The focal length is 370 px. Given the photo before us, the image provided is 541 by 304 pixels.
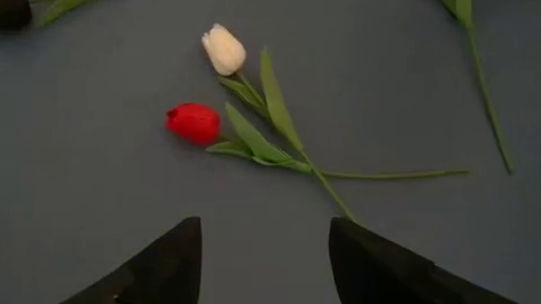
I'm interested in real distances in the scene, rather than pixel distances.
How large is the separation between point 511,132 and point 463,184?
0.100 meters

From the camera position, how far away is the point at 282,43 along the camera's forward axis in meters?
0.402

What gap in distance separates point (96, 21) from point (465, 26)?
1.381 ft

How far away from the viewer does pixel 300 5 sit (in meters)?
0.425

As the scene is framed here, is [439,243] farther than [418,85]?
No

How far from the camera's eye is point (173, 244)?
83 mm

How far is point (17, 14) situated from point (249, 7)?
0.222 metres

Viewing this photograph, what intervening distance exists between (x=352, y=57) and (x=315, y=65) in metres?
0.046

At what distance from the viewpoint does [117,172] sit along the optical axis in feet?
1.021

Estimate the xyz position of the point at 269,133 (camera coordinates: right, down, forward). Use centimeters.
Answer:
(-0.2, -1.7, 36.3)

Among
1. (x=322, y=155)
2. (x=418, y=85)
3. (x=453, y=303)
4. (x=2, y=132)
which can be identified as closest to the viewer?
(x=453, y=303)

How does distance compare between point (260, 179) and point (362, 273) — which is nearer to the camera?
point (362, 273)

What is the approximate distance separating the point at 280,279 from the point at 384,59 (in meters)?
0.269

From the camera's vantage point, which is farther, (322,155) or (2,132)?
(322,155)

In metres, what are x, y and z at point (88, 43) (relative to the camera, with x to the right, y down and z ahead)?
(-0.173, -0.103, 0.342)

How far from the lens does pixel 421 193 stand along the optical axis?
391mm

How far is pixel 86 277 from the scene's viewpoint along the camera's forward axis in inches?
10.94

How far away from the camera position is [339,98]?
0.400 m

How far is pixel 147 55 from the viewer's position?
0.355 m

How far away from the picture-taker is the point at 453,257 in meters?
0.379

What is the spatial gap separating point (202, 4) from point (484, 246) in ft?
1.253

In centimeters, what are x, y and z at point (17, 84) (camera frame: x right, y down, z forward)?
(-22.4, -6.0, 31.0)

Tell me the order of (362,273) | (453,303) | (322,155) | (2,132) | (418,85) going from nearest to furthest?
(453,303)
(362,273)
(2,132)
(322,155)
(418,85)
